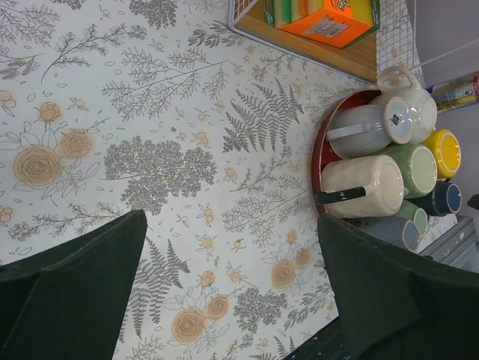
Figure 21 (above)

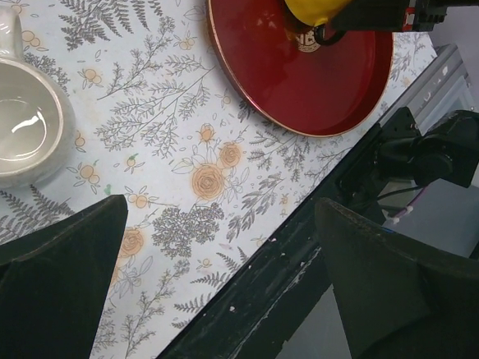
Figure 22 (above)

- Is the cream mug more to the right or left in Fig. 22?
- Left
